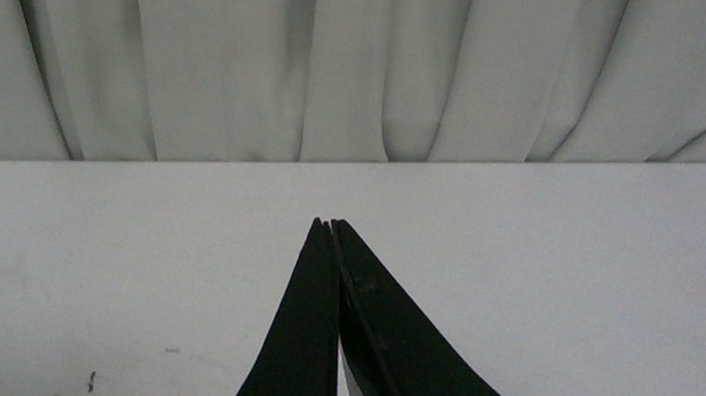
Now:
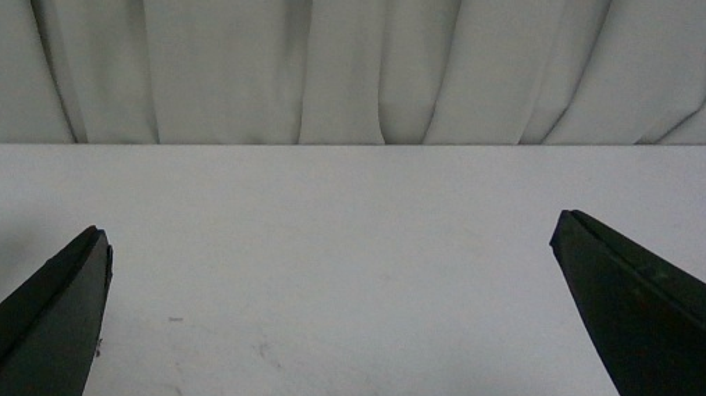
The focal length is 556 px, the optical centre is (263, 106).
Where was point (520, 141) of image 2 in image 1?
[527, 158]
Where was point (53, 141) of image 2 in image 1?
[47, 157]
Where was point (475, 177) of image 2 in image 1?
[482, 196]
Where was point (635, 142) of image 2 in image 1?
[646, 159]
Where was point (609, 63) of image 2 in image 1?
[620, 79]
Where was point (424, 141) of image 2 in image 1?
[429, 158]
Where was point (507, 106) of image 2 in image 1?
[515, 123]
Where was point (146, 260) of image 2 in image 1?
[142, 286]
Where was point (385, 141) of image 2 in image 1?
[389, 158]
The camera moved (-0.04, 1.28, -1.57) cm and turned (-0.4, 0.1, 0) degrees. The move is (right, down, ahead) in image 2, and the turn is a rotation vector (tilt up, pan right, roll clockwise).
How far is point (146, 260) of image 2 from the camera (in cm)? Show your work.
In image 1: (142, 286)
Lens distortion: small
With the camera's turn undone = (142, 286) rotated by (0.4, -0.1, 0) degrees = (141, 282)
Shift in y = 282 - 260 = 22 px
Pixels from centre = 282 - 106 = 176 px
Depth = (focal length × move down - pixels from centre × move ahead) / shift = (556 × 1.28 - 176 × (-1.57)) / 22 = (711.68 - (-276.32)) / 22 = 988 / 22 = 44.9 cm
